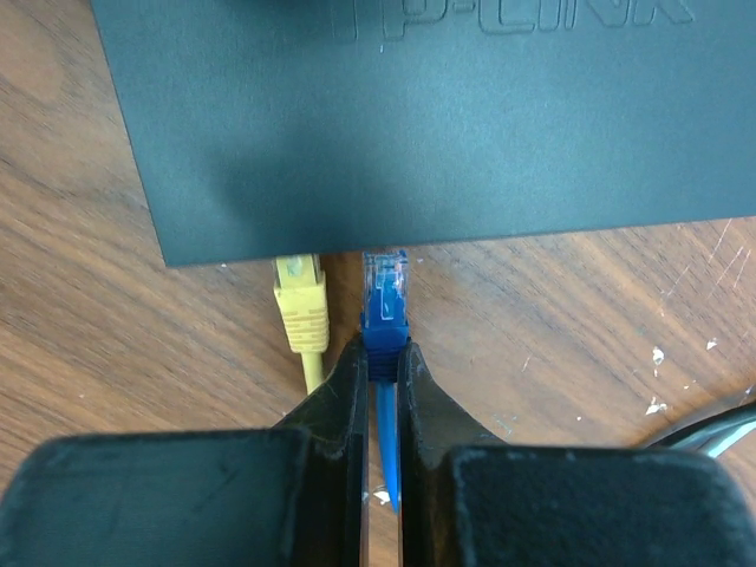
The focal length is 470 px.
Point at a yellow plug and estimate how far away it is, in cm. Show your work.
Position in the image: (300, 280)
Opposite edges: (284, 325), (328, 321)
Span in pixels = sqrt((328 - 284)^2 + (325 - 321)^2) = 44 px
Real span ≈ 1.2 cm
Depth = focal length * real span / span in pixels = 470 * 1.2 / 44 = 12.8 cm
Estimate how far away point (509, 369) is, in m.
0.161
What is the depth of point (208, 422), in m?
0.158
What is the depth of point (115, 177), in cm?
12.0
